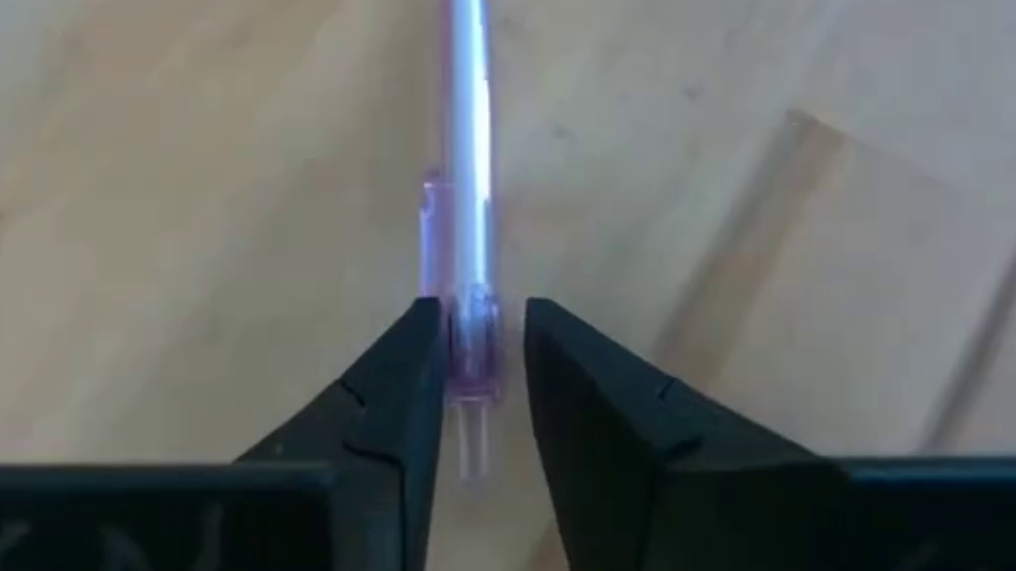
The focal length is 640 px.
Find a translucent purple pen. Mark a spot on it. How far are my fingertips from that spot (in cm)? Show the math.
Where the fingertips would meet: at (497, 334), depth ≈ 10.9 cm
Translucent purple pen: at (460, 227), depth ≈ 10.6 cm
Ahead = object depth - fingertip depth = 10.6 - 10.9 = -0.3 cm
Right of the fingertips ≈ -0.7 cm
Down from the fingertips ≈ -1.8 cm
Distance = √(ahead² + right² + down²) = √((-0.3)² + (-0.7)² + (-1.8)²) = 2.0 cm
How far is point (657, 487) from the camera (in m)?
0.061
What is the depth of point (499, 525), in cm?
9.6
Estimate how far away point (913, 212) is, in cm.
10.4
